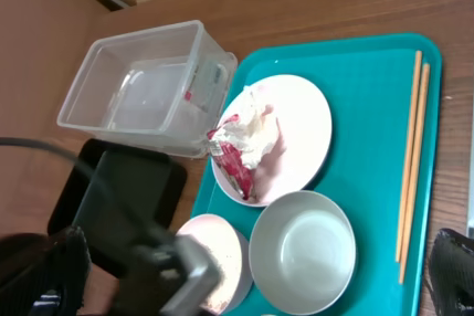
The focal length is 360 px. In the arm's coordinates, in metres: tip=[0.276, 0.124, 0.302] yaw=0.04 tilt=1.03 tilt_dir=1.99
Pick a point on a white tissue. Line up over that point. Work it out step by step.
White tissue: at (252, 126)
Where the gripper would land: (433, 292)
Error right in the image ≈ -0.179 m
Error up in the image ≈ 0.201 m
Image right, in the arm's axes = (cos(yaw), sin(yaw)) = (cos(0.04), sin(0.04)) = (0.999, 0.040)
Image up, in the arm's axes = (-sin(yaw), cos(yaw)) = (-0.040, 0.999)
Move = error right × image right + error up × image up = -0.179 × (0.999, 0.040) + 0.201 × (-0.040, 0.999) = (-0.187, 0.194) m
Target = tip + move = (0.276, 0.124) + (-0.187, 0.194) = (0.089, 0.318) m
Distance to move = √((-0.187)² + 0.194²) = 0.269 m
Lined up to begin with (within 0.02 m)? 0.269 ≥ 0.02, so no
